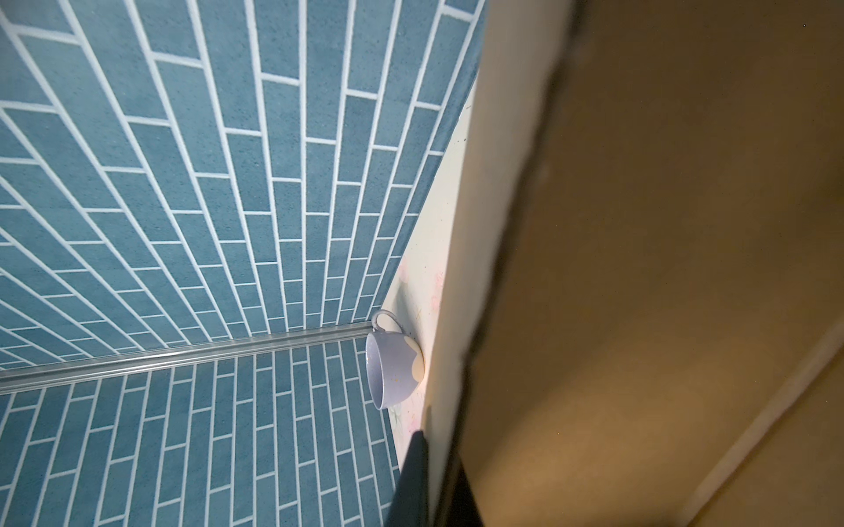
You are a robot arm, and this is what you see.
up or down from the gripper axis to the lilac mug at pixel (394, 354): down
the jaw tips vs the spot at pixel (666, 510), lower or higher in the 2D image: higher
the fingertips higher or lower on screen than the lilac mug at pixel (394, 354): lower
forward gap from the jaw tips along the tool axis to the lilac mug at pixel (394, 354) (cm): 29.8
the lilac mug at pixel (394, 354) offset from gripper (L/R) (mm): left: 53
